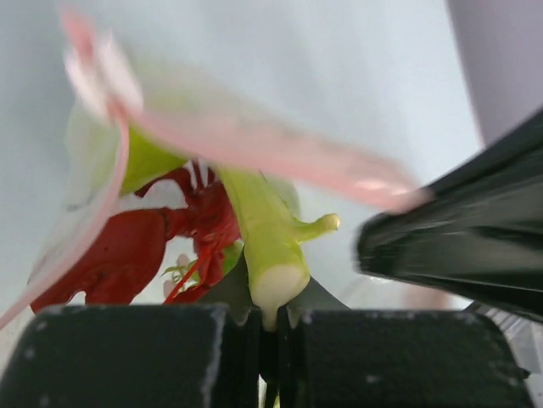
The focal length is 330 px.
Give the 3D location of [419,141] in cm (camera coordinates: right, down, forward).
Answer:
(24.4, -10.7, 55.3)

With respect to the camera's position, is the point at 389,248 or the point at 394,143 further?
the point at 394,143

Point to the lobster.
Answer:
[128, 256]

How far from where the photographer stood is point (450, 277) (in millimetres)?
93

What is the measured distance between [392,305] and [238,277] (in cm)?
49.1

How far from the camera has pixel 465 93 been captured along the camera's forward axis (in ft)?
2.017

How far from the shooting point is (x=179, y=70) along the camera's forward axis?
372 mm

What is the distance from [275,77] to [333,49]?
111 millimetres

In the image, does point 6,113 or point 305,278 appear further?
point 6,113

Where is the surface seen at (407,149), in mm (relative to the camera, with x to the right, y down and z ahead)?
(218, -91, 540)

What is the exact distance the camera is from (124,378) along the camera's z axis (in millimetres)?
30

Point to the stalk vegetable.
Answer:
(264, 239)

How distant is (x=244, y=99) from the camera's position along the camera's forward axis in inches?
16.06

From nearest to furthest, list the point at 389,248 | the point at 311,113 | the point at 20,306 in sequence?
the point at 389,248
the point at 20,306
the point at 311,113

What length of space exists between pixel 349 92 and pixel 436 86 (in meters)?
0.201

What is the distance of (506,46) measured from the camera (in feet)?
1.962

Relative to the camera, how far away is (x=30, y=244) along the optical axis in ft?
1.008

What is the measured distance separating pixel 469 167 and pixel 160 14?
38.2cm

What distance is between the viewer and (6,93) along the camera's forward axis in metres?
0.300
